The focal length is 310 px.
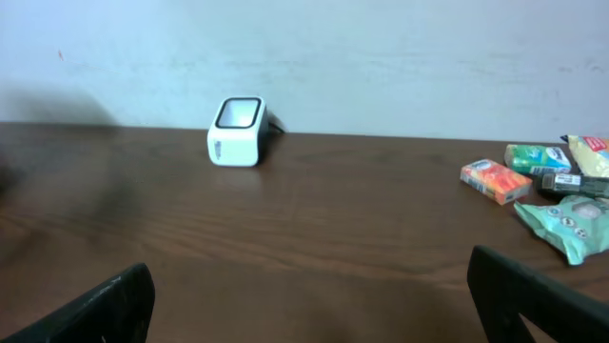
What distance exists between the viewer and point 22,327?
298 mm

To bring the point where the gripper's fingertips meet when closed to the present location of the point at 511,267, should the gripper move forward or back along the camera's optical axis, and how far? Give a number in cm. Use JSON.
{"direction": "back", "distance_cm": 2.0}

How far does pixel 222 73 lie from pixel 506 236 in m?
0.542

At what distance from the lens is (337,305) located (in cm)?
30.2

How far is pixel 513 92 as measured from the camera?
20.31 inches

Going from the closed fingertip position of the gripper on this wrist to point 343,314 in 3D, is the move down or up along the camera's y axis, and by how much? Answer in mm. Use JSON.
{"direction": "down", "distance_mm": 103}

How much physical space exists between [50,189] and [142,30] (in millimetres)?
336

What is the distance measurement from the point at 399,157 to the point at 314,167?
0.149 metres

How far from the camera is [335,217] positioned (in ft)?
1.357

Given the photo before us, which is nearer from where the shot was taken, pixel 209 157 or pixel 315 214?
pixel 315 214

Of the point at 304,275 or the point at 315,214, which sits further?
the point at 315,214

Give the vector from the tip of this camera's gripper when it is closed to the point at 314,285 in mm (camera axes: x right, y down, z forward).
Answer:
(14, 86, 228)

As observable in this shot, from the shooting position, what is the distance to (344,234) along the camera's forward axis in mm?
384

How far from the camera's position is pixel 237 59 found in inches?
23.14

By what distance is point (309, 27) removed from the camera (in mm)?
531

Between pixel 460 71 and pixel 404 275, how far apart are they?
0.370m

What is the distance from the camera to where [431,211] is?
413 mm

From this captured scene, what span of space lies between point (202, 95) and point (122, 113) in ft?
0.727

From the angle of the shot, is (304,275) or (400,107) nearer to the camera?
(304,275)

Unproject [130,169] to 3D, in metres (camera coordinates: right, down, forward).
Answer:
(-0.306, -0.002, 0.551)

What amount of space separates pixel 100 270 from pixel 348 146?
1.394ft

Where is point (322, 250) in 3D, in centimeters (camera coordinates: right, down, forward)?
(2.4, 9.4, 36.5)

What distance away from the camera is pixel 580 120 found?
51.5 centimetres

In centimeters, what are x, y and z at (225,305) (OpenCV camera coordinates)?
(-7.7, 13.6, 30.9)

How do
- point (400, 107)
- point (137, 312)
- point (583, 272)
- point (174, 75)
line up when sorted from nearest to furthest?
point (137, 312) < point (583, 272) < point (400, 107) < point (174, 75)

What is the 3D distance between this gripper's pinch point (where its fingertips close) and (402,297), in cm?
25.1

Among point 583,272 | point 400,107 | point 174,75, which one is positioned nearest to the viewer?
point 583,272
